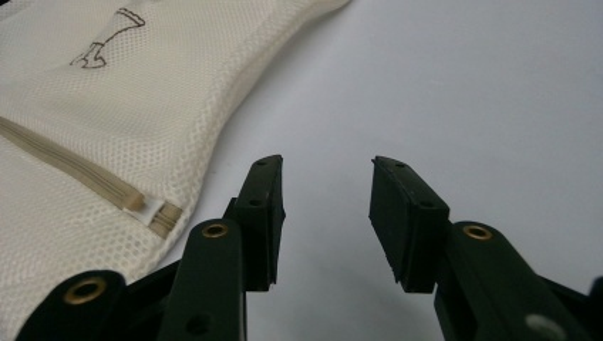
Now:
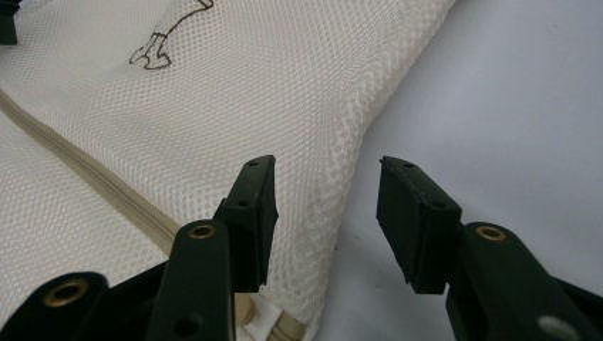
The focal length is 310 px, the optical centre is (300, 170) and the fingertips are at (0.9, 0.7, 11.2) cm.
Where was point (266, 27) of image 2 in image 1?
[184, 39]
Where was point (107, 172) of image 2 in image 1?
[42, 138]
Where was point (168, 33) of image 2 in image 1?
[105, 42]
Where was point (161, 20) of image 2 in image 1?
[100, 34]
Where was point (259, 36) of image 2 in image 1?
[178, 45]
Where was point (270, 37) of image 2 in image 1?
[187, 45]
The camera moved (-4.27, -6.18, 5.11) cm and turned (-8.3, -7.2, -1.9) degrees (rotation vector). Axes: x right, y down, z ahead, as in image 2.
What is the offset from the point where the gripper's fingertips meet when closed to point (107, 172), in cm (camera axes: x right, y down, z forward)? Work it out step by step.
Match in image 1: (42, 138)
Lens distortion: small
Without the rotation = (42, 138) rotated by (8.3, 7.2, 1.9) degrees = (98, 89)
Parallax in y = 89 - 172 = -83 px
Pixels from centre = 89 - 170 = -81 px
Depth = (focal length × move down - pixels from centre × move ahead) / parallax = (310 × (-6.18) - (-81) × 5.11) / (-83) = (-1915.8 - (-413.91)) / (-83) = -1501.89 / (-83) = 18.1 cm
Right of the camera ≈ -11.4 cm
Down from the camera ≈ 0.1 cm
Offset = (right, down, depth) - fingertips = (-11.4, 0.1, 18.1) - (0.9, 0.7, 11.2) = (-12.3, -0.6, 6.9) cm
Between the fingers? no
